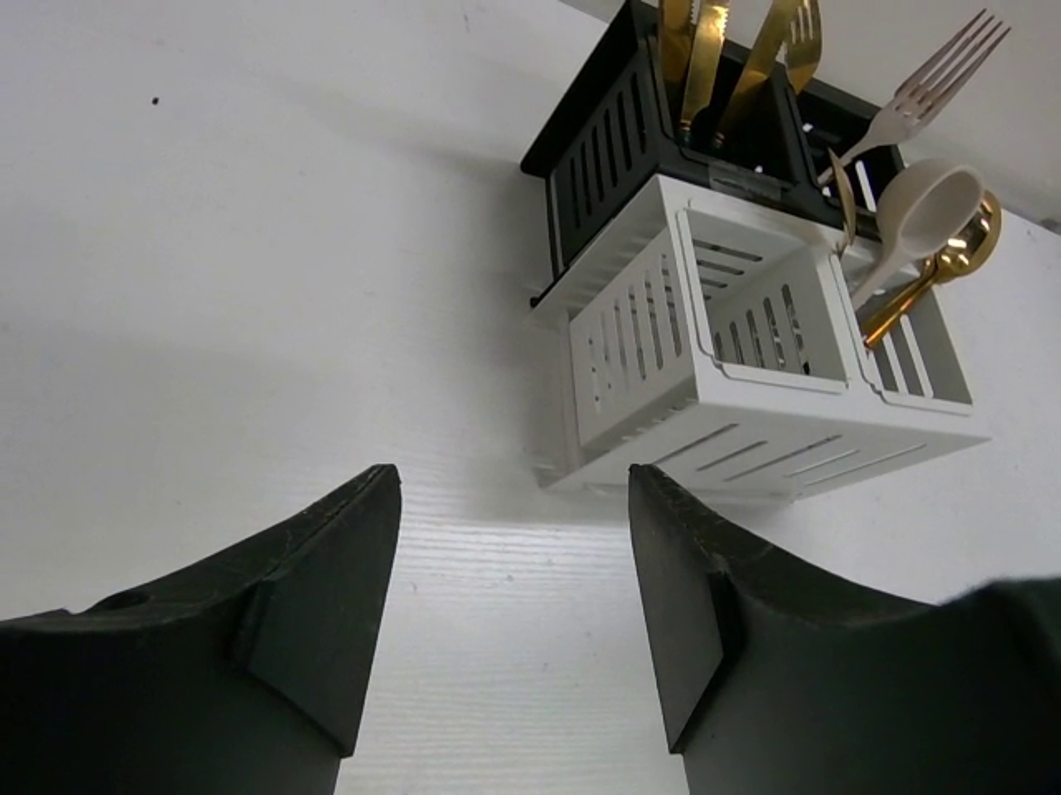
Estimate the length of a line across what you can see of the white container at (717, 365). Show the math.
True span ≈ 20.9 cm
Opposite edges: (558, 329), (957, 356)
Span in pixels = √((957 - 558)² + (356 - 329)²) = 400 px
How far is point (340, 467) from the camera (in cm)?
30.3
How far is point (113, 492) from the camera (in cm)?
25.9
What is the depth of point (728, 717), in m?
0.074
